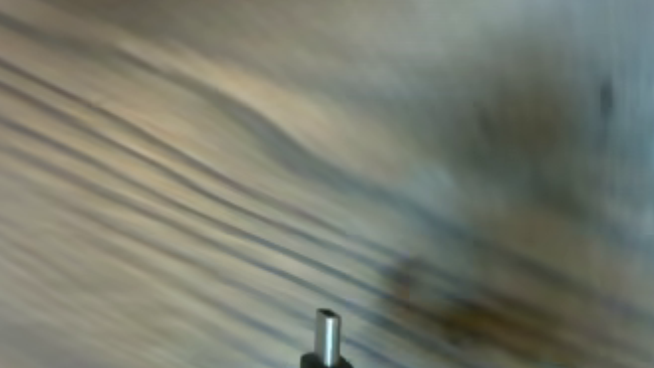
The camera sees point (289,168) at a depth of 132 mm.
From the viewpoint of this photo, point (348,78) is 127 mm away.
Relative to the camera, point (585,152) sits at a depth of 114 mm.
The range from the camera to point (378,144) is 126 mm.
The depth of point (10,54) is 153 mm.
Looking through the camera, point (603,283) is about 113 mm away.
The real-world distance between point (10,54) and point (348,78) is approximately 83 mm.
The image puts point (287,78) at a depth of 132 mm.
